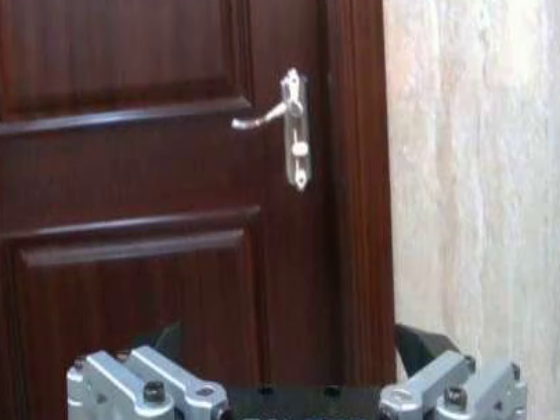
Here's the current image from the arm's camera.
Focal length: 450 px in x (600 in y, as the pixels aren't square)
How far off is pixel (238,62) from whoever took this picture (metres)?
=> ~0.735 metres
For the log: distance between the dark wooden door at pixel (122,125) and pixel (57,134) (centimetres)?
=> ~11.0 centimetres
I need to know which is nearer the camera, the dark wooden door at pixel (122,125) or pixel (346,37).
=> pixel (346,37)
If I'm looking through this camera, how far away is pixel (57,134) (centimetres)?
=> ~73.5 centimetres
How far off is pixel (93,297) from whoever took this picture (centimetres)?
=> ~76.7 centimetres
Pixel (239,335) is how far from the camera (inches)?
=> ~30.9 inches
